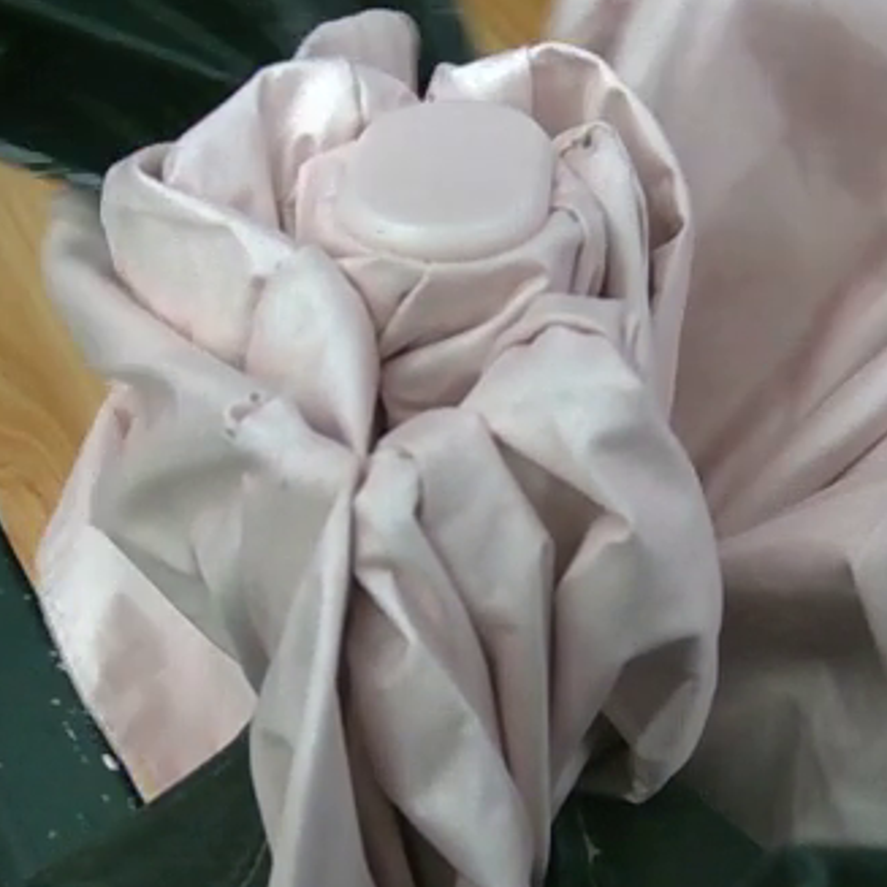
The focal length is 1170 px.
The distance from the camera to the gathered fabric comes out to 7.6 cm.
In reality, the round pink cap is 1.6 cm wide.
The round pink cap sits 8.6 cm from the camera.
